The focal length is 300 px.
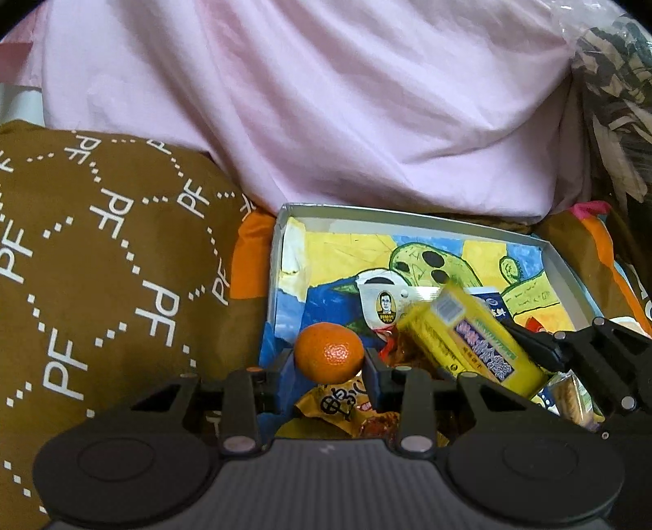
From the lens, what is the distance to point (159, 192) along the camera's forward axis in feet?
0.612

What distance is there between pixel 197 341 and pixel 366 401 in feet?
0.368

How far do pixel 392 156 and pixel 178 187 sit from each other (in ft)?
0.713

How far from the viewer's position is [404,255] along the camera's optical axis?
0.990ft

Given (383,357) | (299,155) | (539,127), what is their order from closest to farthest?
(383,357) → (299,155) → (539,127)

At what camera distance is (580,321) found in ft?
0.882

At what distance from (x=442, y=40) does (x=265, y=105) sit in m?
0.240

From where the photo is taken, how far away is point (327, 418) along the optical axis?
172 millimetres

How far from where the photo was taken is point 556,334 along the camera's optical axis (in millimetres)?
133

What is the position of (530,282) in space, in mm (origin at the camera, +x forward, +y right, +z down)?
(312, 247, -1)

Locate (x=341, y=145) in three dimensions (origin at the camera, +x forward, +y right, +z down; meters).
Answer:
(0.274, 0.012, -0.134)

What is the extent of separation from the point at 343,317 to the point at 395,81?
24.9 cm

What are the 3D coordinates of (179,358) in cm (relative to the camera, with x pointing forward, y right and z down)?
(15.9, -8.8, 4.4)

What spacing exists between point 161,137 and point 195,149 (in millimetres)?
37

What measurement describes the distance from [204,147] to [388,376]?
24.9cm

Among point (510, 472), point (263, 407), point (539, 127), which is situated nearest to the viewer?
point (510, 472)

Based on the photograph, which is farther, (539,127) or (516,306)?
(539,127)

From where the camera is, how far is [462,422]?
75 mm

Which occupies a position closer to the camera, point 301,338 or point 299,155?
point 301,338

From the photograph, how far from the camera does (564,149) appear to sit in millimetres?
377

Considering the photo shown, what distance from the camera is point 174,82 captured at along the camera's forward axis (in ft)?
0.667

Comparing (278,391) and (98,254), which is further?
(98,254)

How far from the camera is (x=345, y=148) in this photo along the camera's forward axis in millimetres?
276
